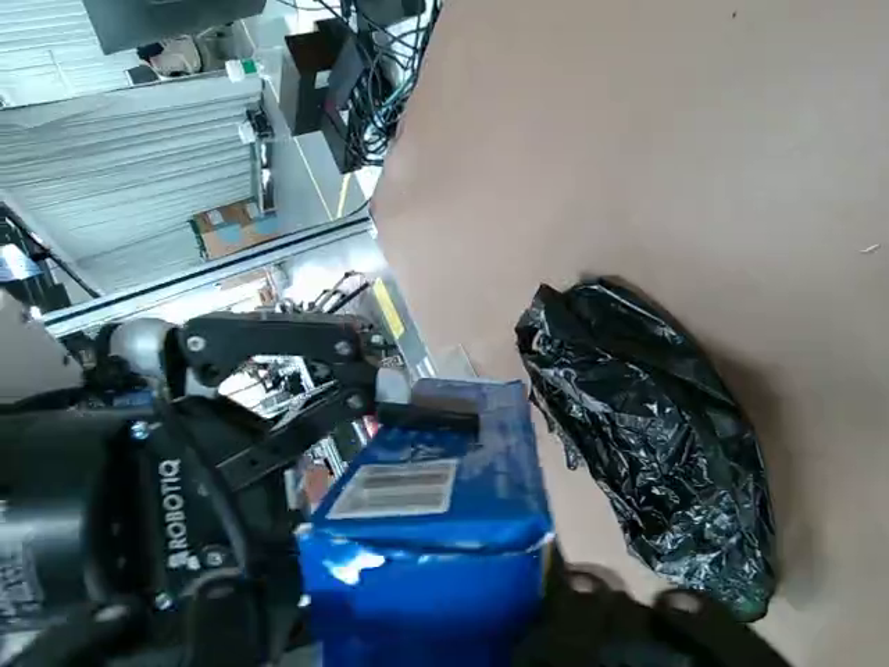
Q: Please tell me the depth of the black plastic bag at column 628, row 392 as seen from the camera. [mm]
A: 518 mm
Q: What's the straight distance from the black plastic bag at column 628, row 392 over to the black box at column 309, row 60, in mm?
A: 861 mm
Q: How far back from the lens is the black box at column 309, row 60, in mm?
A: 998 mm
